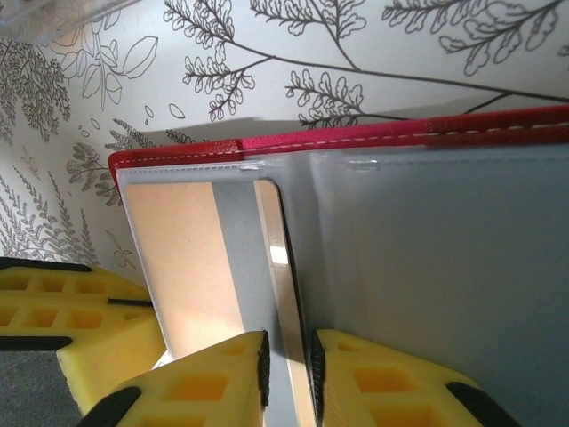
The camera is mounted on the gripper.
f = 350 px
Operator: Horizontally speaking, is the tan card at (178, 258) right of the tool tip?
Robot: No.
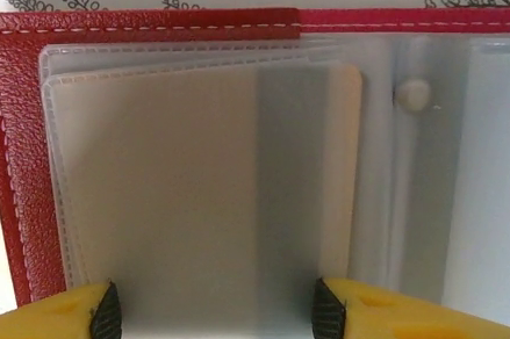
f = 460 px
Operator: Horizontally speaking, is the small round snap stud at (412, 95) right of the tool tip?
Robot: Yes.
